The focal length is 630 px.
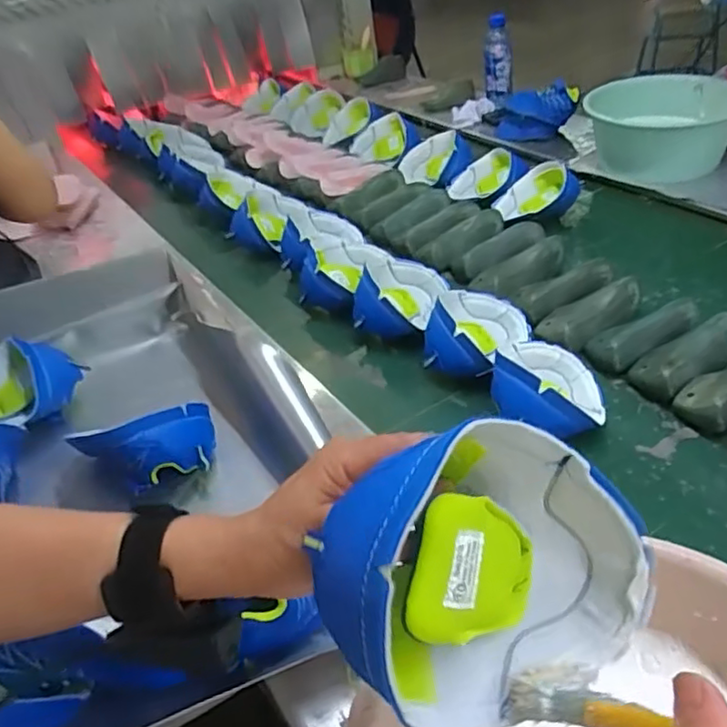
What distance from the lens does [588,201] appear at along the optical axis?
1.267m

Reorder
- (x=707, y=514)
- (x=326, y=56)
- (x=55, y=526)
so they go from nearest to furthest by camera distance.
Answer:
(x=55, y=526)
(x=707, y=514)
(x=326, y=56)

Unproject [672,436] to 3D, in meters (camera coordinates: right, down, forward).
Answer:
(0.374, 0.088, 0.723)

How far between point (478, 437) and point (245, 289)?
38.36 inches

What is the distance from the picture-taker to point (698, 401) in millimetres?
725

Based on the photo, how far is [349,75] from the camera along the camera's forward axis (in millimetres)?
2347

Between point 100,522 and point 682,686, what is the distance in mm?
289

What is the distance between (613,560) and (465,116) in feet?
5.261

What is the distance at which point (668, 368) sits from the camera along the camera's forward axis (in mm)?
751

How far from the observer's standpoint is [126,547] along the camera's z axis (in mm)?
335

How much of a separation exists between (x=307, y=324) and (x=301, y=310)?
0.122 feet

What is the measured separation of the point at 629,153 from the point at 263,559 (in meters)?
1.270

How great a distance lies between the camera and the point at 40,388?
81.5 centimetres

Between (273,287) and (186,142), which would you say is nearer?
(273,287)

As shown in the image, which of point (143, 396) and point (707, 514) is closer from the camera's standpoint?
point (707, 514)

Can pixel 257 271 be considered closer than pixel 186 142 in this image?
Yes

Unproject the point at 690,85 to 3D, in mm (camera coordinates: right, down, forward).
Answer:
(697, -590, 1322)

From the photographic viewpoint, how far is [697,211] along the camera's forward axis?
116.3 cm

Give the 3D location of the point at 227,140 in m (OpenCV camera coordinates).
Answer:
(-0.359, -0.596, 1.804)

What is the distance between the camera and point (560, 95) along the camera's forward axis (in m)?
1.487

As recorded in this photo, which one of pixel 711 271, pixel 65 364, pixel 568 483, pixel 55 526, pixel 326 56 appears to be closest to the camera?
pixel 568 483

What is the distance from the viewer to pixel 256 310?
45.13 inches

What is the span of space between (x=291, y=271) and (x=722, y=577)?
0.881 m
